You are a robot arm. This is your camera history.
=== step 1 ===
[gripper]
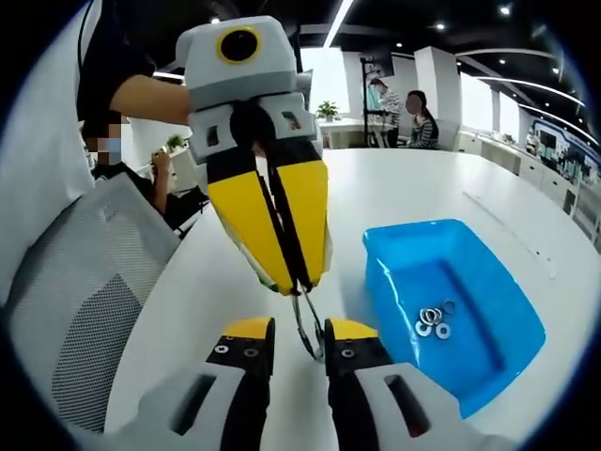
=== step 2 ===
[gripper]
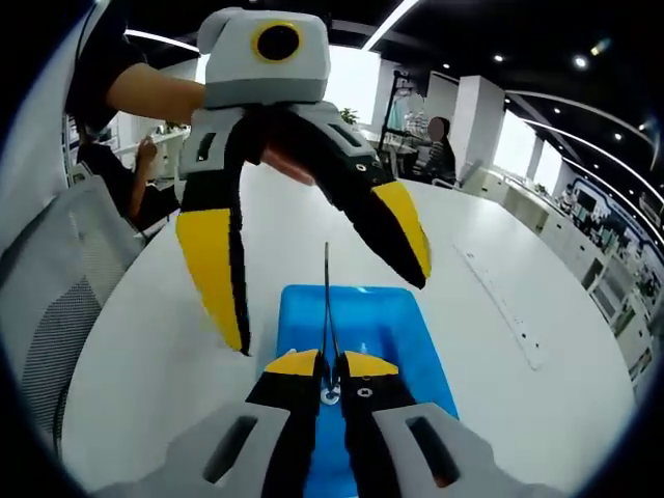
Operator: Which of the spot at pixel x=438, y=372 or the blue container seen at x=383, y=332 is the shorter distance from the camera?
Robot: spot at pixel x=438, y=372
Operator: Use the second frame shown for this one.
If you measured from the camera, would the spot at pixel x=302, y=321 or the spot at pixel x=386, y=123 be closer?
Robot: spot at pixel x=302, y=321
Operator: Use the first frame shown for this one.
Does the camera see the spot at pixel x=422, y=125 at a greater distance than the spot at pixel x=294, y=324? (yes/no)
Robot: yes
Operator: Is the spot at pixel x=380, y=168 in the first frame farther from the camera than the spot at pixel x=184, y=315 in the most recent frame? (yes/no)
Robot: yes
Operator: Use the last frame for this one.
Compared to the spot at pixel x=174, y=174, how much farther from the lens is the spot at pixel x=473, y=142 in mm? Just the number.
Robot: 469
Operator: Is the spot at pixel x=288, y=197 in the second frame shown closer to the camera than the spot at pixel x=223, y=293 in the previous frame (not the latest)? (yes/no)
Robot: no
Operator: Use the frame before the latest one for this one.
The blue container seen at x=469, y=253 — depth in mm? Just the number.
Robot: 148
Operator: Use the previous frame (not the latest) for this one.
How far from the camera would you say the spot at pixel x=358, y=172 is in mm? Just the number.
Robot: 468
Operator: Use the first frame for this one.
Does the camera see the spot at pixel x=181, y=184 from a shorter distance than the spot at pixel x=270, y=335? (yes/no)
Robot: no
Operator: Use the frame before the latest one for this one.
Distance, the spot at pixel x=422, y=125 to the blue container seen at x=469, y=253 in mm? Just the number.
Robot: 2105
